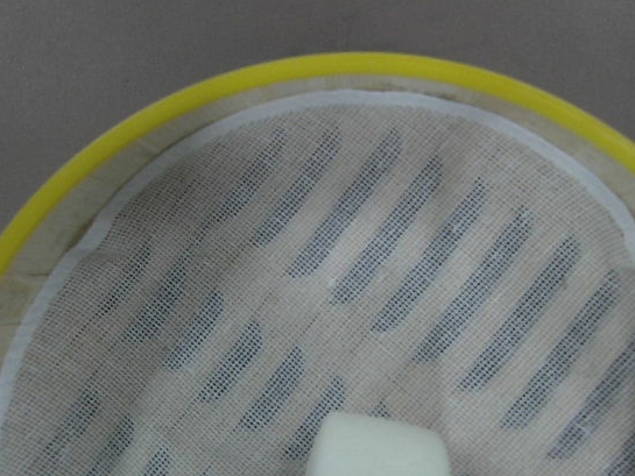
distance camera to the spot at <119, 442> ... 17 cm
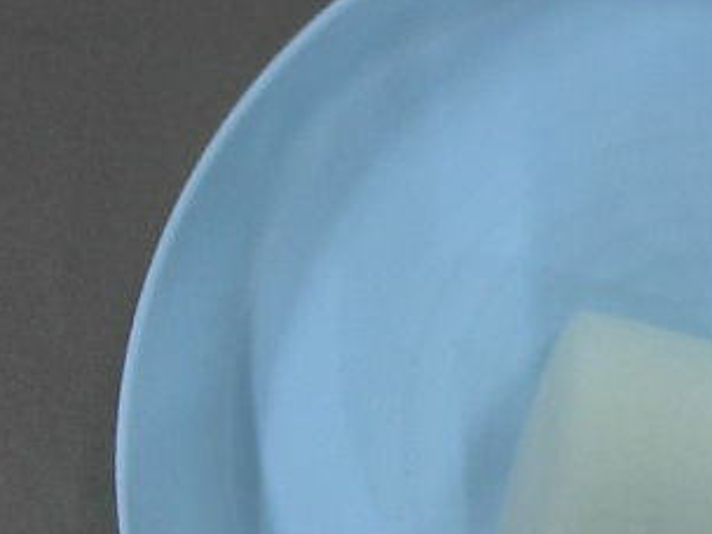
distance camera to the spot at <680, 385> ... 15 cm
